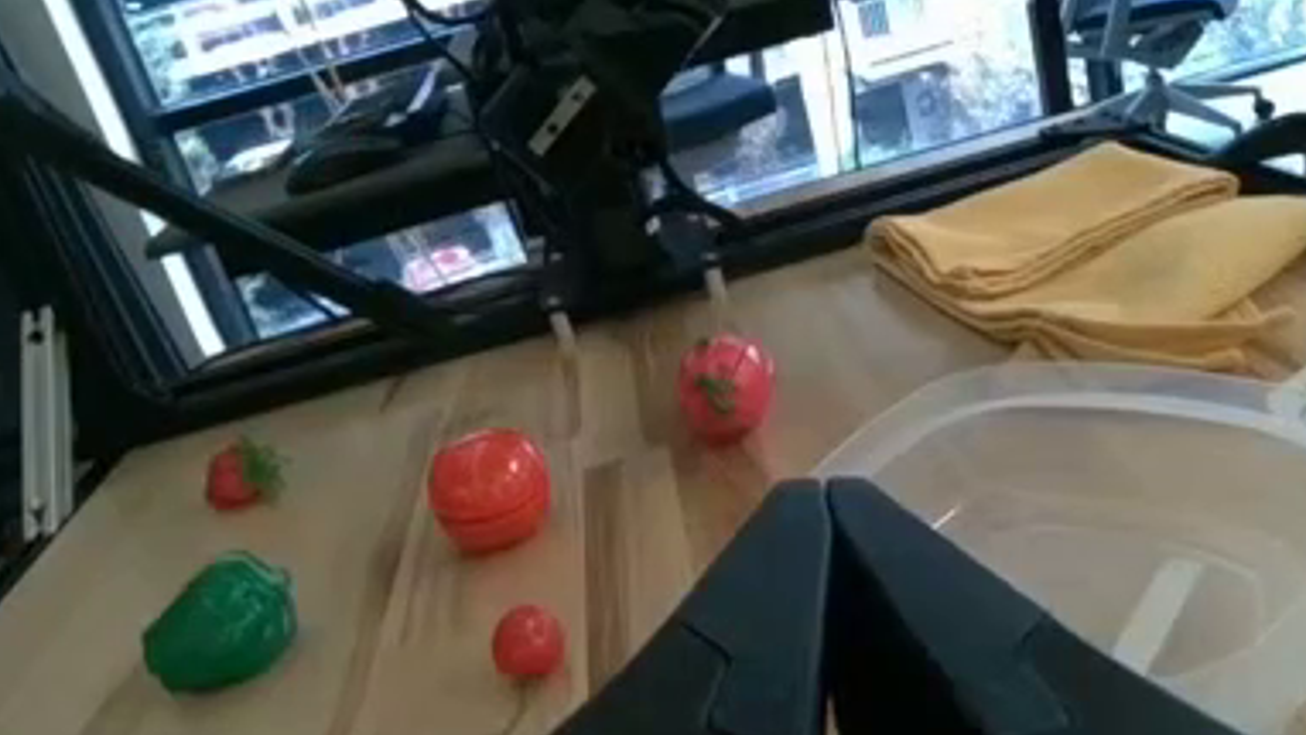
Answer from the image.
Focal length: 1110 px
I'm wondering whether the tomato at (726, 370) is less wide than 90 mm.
Yes
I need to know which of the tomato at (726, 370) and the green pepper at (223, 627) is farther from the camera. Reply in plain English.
Between the tomato at (726, 370) and the green pepper at (223, 627), the greater distance from the camera belongs to the tomato.
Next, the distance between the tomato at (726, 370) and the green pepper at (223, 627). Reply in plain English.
The real-world distance between the tomato at (726, 370) and the green pepper at (223, 627) is approximately 241 mm.
